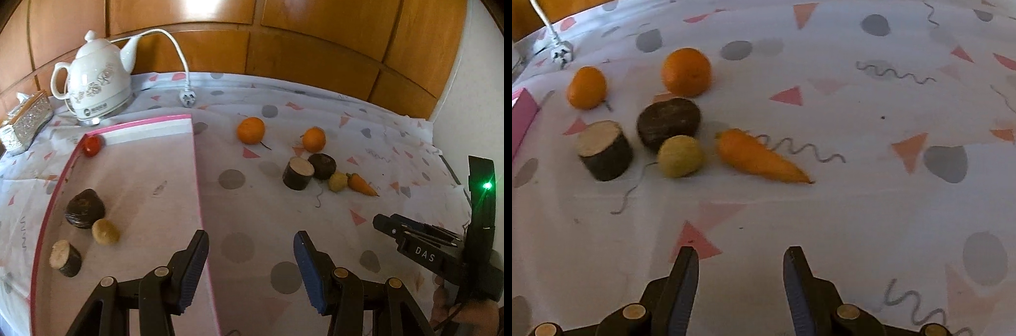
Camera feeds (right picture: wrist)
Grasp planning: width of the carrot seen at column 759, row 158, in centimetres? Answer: around 1.7 cm
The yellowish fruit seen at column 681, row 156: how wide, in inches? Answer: around 1.1 in
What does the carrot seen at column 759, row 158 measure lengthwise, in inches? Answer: around 2.2 in
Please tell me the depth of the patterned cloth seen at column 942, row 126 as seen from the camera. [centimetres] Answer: around 16.4 cm
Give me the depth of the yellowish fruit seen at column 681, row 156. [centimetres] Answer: around 16.7 cm
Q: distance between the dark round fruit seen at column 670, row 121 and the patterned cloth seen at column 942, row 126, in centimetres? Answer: around 17.8 cm
